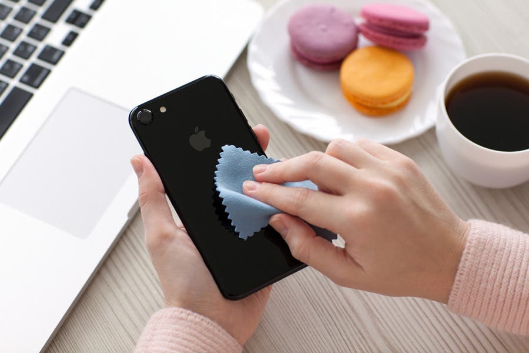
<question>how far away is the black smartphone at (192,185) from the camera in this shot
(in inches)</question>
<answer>18.2</answer>
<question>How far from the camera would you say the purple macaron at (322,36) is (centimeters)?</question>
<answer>55.7</answer>
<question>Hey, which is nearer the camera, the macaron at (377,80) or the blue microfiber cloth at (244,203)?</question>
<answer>blue microfiber cloth</answer>
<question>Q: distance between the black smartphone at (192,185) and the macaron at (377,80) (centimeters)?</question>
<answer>16.3</answer>
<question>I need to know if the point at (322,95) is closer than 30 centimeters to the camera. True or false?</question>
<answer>False</answer>
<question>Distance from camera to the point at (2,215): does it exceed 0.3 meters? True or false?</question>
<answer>True</answer>
